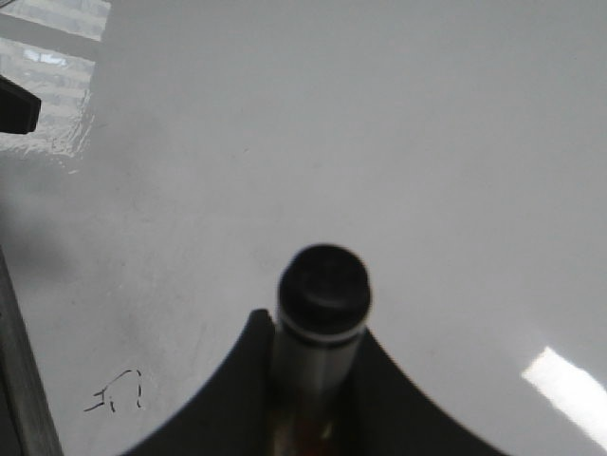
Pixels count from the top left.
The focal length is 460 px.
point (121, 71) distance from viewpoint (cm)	52
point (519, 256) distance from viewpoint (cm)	28
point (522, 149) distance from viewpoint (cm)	32
